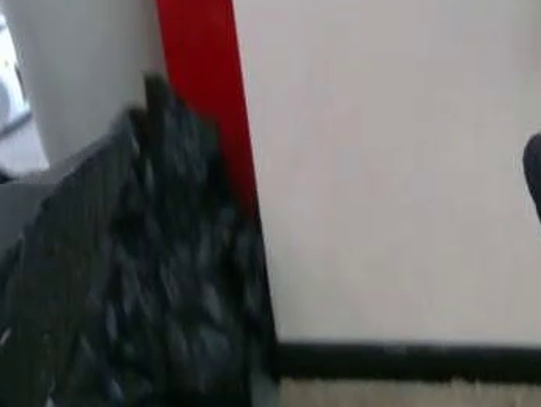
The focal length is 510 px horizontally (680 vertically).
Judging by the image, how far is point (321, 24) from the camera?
59.0 cm

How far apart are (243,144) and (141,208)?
0.687 ft

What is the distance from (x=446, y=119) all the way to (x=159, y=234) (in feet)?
1.24

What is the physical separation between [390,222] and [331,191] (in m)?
0.08

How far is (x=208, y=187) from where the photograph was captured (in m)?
0.73

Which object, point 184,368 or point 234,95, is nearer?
point 184,368

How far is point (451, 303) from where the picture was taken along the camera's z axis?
2.282ft

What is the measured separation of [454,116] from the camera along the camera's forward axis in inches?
23.44

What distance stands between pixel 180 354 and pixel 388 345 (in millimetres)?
303

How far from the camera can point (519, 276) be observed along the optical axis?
25.88 inches

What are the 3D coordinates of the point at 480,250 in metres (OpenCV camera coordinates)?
(0.277, 0.045, 0.655)

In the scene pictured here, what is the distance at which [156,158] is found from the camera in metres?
0.70

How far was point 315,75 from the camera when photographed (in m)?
0.61

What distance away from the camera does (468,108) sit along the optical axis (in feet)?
1.93

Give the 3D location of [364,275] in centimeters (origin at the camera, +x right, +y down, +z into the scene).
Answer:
(13.3, 7.3, 70.9)

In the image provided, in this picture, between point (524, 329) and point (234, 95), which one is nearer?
point (524, 329)

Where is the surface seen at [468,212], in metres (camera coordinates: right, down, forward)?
(0.255, 0.008, 0.639)

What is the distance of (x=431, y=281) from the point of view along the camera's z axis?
68.9 centimetres

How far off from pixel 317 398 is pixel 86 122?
0.53 m

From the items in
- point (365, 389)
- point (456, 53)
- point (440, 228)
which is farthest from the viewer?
point (365, 389)

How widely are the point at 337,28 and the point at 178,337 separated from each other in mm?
346

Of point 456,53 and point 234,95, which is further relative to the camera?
point 234,95

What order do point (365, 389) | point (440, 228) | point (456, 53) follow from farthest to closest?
point (365, 389) > point (440, 228) > point (456, 53)
